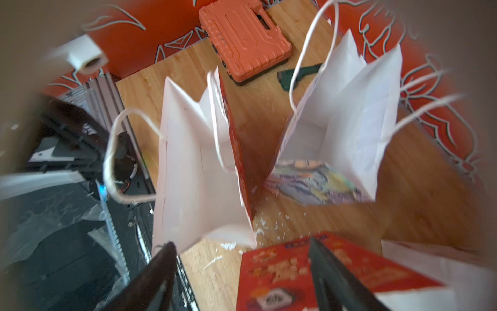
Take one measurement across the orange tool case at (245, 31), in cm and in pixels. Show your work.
Real size ~ 19.6 cm
Edge pixels: (214, 50), (270, 18)
Size in pixels = sqrt((270 - 214)**2 + (50 - 18)**2) = 64 px
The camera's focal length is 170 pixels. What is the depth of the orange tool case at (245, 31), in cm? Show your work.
Distance = focal length * real size / size in pixels = 170 * 19.6 / 64 = 52.1 cm
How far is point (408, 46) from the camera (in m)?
0.458
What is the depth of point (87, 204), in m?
0.453
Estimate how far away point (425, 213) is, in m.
0.429
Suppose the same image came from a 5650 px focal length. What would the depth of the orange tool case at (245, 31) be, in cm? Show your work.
Distance = focal length * real size / size in pixels = 5650 * 19.6 / 64 = 1730.3 cm
